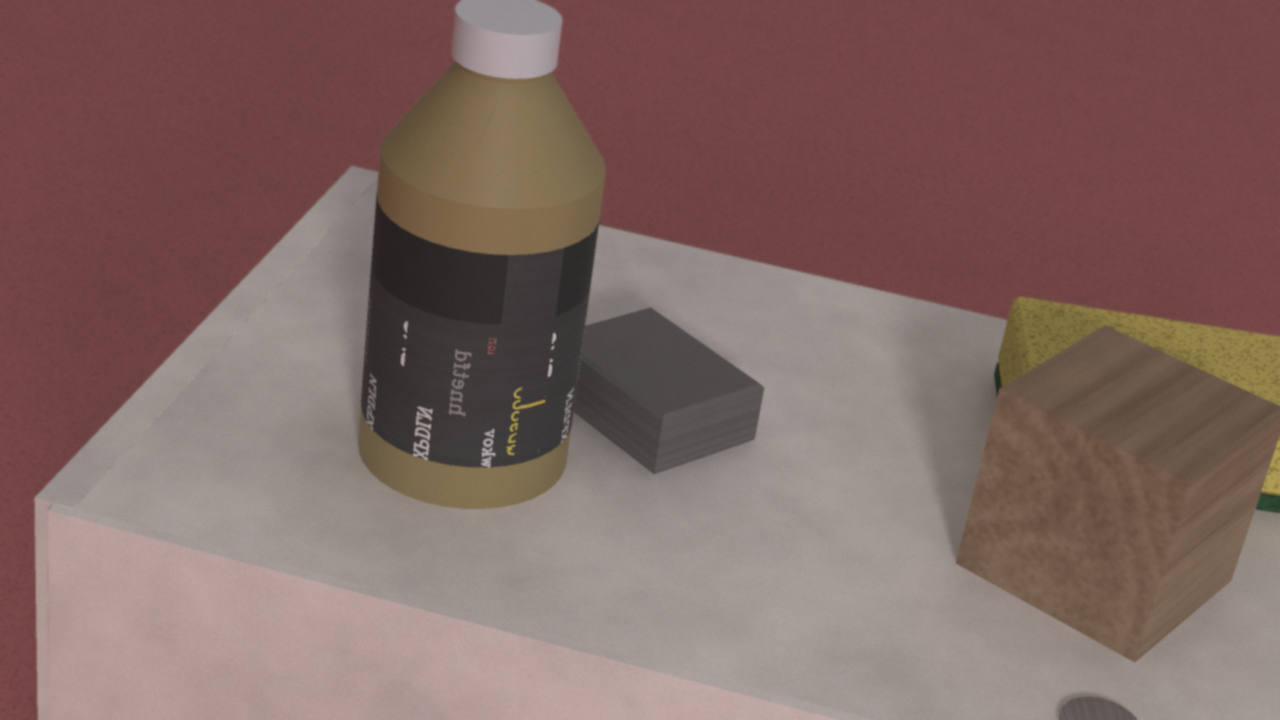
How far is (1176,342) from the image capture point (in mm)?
718

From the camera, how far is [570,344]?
625mm

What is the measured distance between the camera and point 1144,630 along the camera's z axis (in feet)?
1.99

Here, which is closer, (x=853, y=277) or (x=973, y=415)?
(x=973, y=415)

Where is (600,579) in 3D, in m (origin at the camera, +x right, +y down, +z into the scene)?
(-0.011, 0.064, 0.612)

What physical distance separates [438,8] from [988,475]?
5.705 ft

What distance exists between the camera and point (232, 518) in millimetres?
614

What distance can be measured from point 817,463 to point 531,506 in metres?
0.10

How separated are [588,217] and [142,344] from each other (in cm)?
106.2

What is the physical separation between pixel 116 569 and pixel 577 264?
0.16 m

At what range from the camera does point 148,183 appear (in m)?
1.83

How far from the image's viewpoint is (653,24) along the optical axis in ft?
7.63

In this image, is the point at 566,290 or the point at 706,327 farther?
the point at 706,327

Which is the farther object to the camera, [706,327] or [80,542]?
[706,327]

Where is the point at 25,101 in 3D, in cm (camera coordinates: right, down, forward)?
(-56.6, -23.8, 194.5)

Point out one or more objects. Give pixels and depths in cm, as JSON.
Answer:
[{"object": "block", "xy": [662, 391], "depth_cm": 66.5}, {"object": "cube", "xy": [1118, 489], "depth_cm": 59.6}]

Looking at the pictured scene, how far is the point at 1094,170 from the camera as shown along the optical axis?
2.13m

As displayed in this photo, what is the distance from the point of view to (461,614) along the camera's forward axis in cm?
58.9
